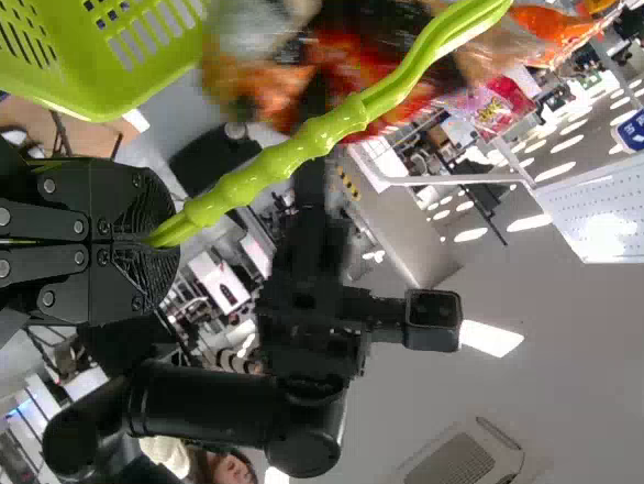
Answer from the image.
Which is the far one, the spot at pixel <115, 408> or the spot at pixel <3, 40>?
the spot at pixel <115, 408>

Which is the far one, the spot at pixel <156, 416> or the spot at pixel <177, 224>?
the spot at pixel <156, 416>

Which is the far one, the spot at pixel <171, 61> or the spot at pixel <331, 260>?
the spot at pixel <171, 61>

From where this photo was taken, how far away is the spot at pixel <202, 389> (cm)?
approx. 44.3 centimetres

